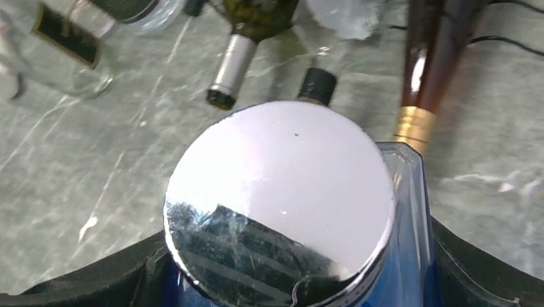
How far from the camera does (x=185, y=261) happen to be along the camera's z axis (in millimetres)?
78

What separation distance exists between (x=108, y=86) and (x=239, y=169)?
531 mm

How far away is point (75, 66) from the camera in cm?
52.1

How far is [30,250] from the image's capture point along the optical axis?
54.4 centimetres

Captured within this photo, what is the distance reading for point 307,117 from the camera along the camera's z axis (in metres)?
0.086

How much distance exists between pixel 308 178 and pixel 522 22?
0.364m

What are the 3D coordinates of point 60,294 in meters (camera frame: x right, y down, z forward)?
(-0.034, 0.023, 0.072)

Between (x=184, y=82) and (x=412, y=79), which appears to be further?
(x=184, y=82)

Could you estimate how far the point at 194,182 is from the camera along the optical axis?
85 millimetres

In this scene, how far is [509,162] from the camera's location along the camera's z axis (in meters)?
0.323

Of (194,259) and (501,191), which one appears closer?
(194,259)

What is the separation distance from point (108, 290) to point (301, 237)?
3.4 centimetres

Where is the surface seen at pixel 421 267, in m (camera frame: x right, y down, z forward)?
(0.035, 0.026, 0.094)

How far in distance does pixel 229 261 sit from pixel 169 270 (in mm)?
27

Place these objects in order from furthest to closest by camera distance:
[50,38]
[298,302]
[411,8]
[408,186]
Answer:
[50,38]
[411,8]
[408,186]
[298,302]

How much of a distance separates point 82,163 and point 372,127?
0.362 m

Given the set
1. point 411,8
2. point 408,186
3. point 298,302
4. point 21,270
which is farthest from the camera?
point 21,270

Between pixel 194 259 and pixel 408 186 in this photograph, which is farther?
pixel 408 186

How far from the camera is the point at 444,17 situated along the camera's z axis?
1.063 feet

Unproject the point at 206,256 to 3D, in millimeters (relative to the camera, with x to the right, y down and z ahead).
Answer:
(-11, 19, 78)

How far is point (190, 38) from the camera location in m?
0.528

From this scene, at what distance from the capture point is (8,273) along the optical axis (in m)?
0.550

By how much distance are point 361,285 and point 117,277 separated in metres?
0.046
